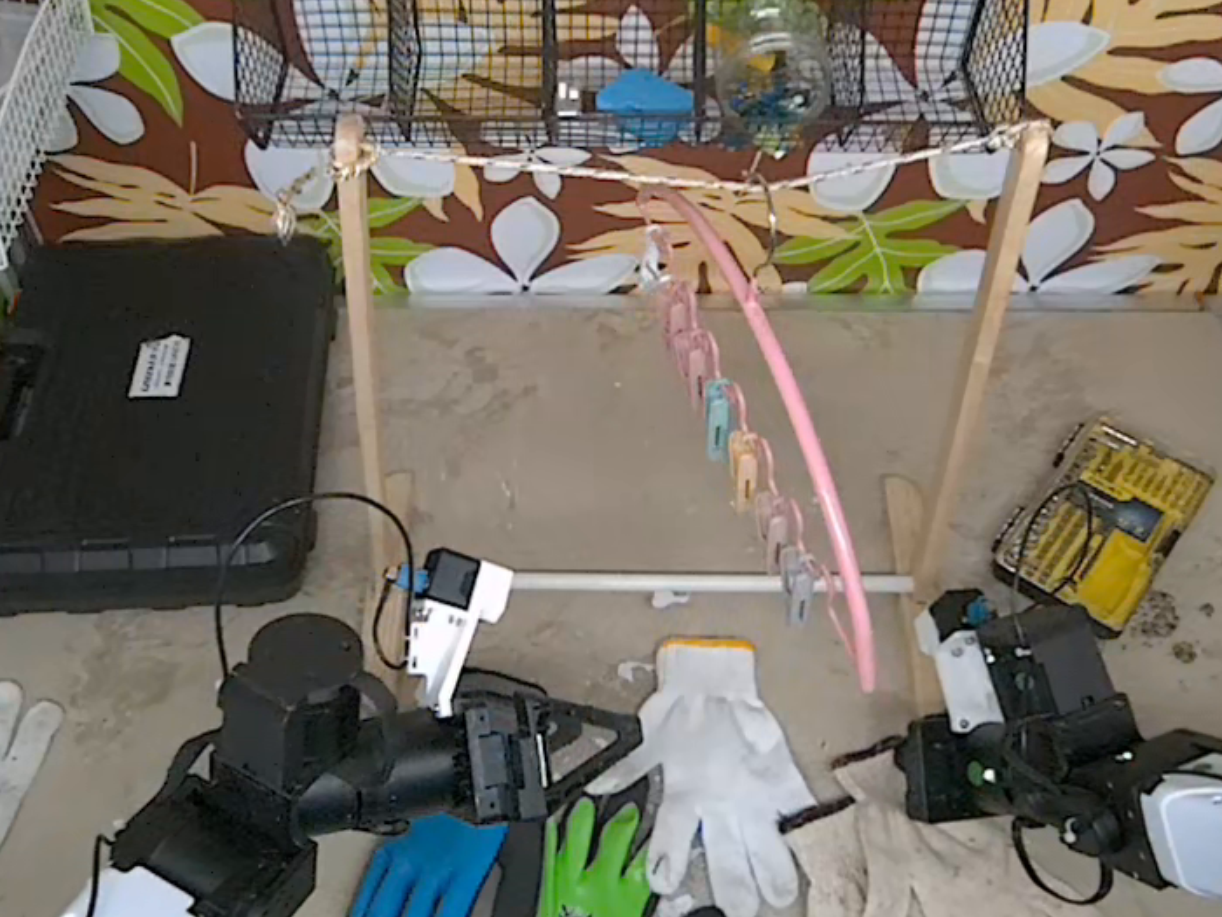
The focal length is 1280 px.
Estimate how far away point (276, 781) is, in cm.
61.6
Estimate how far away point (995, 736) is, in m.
0.807
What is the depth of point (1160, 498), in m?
1.064
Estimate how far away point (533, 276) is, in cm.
126.2
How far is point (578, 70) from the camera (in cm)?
102.1
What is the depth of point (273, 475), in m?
1.025
